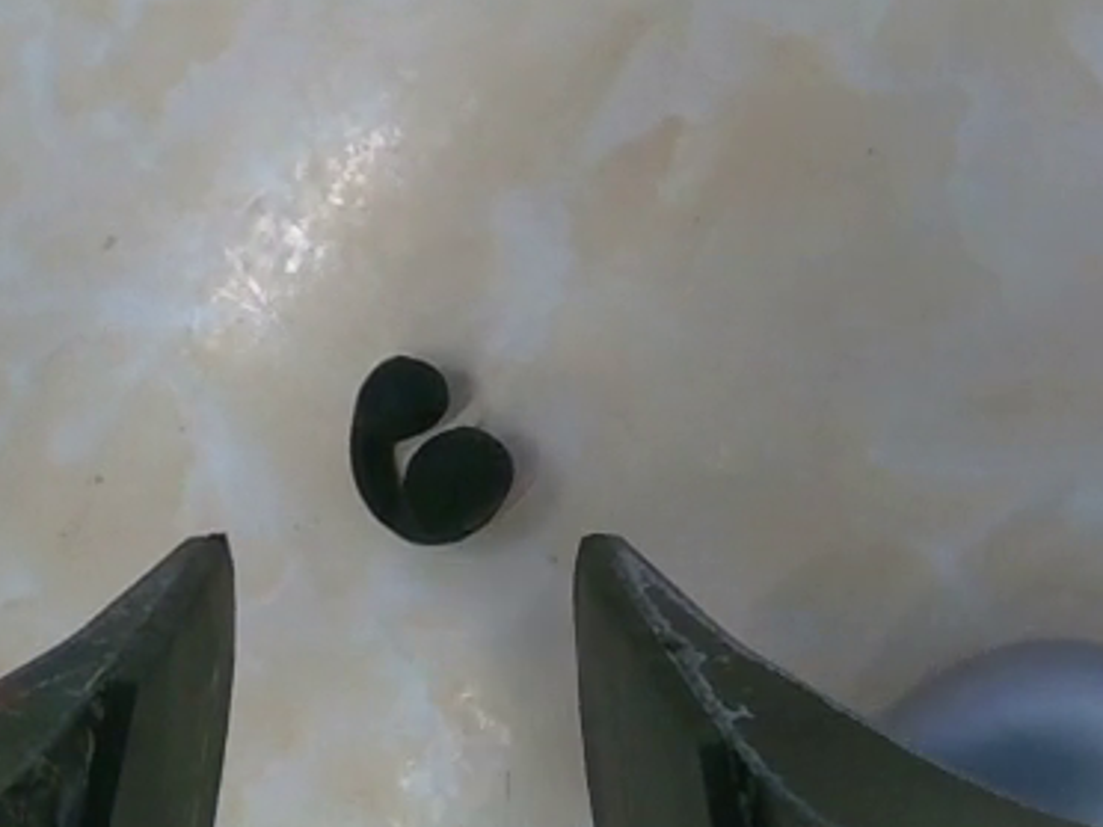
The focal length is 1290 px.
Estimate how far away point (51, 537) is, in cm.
21.4
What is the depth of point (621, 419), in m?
0.182
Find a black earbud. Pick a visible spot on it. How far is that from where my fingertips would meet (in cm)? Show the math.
Where the fingertips would meet: at (405, 559), depth ≈ 14.9 cm
Black earbud: at (434, 505), depth ≈ 18.3 cm
Ahead = object depth - fingertip depth = 18.3 - 14.9 = 3.4 cm
Right of the fingertips ≈ 0.3 cm
Down from the fingertips ≈ -0.3 cm
Total distance = sqrt(ahead^2 + right^2 + down^2) = sqrt(3.4^2 + 0.3^2 + (-0.3)^2) = 3.4 cm
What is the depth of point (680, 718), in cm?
9.0
